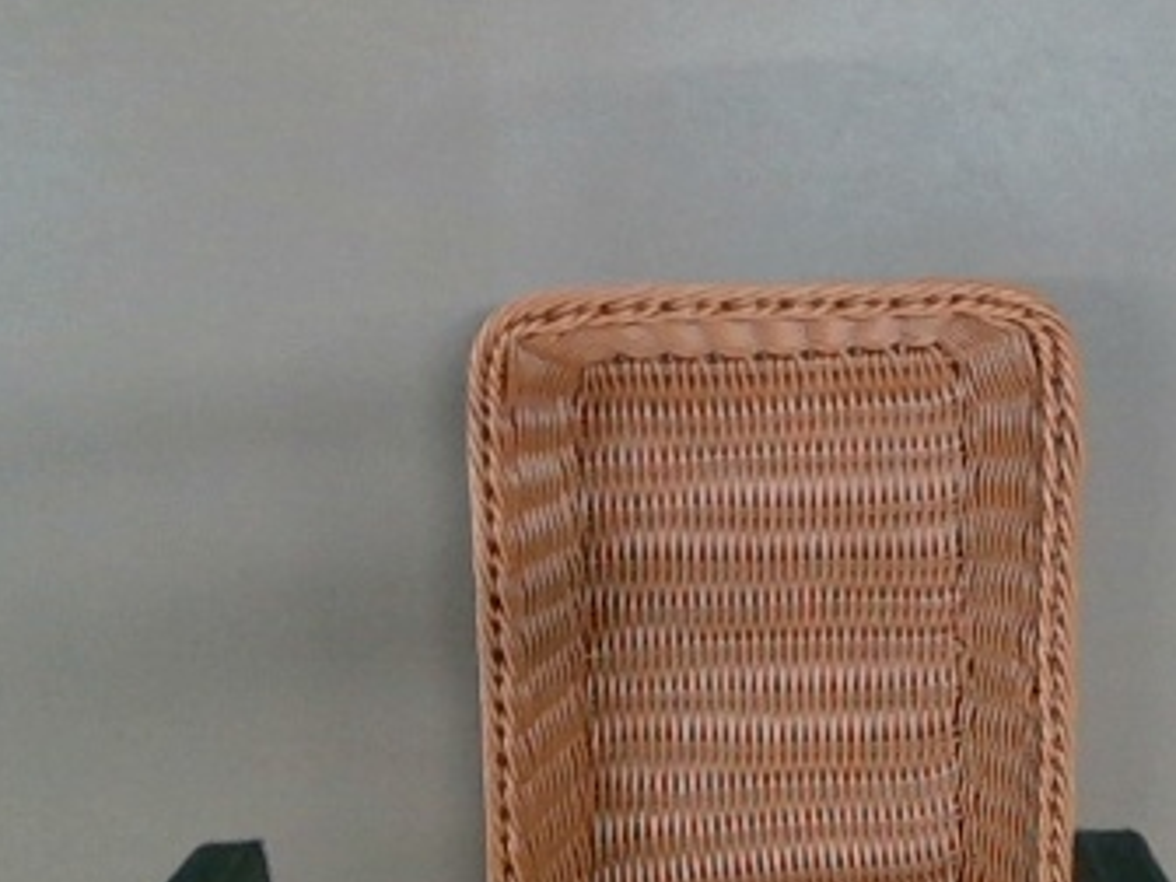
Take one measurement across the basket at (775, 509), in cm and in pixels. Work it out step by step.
Actual size ≈ 23.8 cm
Edge pixels: (486, 690), (1070, 676)
Apparent size = √((1070 − 486)² + (690 − 676)²) = 584 px
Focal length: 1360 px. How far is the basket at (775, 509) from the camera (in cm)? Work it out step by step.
Distance = focal length × actual size / apparent size = 1360 × 23.8 / 584 = 55.4 cm
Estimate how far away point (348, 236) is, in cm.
58.7
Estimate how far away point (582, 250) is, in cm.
58.9
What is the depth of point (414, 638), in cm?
60.8
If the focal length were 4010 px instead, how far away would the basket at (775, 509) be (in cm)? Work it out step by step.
Distance = focal length × actual size / apparent size = 4010 × 23.8 / 584 = 163.4 cm
